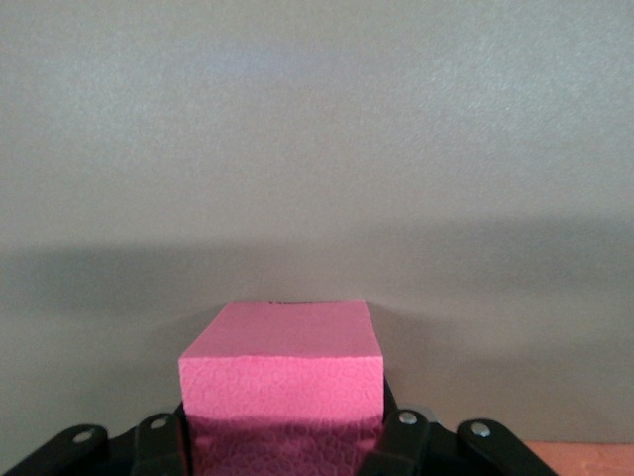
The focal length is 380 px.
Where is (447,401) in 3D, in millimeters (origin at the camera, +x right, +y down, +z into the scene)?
(59, 74, 175)

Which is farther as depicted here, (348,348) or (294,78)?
(294,78)

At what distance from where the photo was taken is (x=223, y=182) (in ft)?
0.54

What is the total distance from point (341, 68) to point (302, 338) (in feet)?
0.35

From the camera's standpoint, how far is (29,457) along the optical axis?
96mm

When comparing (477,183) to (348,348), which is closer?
(348,348)

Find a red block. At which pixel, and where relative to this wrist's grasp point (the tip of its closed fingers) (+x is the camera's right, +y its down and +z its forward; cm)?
(281,382), offset (0.0, -1.8, -5.1)

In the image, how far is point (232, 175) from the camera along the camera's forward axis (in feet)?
0.54

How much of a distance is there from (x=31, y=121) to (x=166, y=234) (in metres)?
0.08

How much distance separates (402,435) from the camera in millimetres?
104

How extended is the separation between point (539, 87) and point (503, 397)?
0.13m

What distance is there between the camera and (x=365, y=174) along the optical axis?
160 millimetres

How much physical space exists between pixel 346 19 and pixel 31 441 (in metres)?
0.25

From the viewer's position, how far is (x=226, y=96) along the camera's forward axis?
158 millimetres

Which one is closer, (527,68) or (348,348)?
(348,348)

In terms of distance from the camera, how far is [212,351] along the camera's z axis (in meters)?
0.12

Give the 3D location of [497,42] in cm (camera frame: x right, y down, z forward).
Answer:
(7.0, -7.8, 15.0)

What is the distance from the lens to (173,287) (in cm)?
17.3
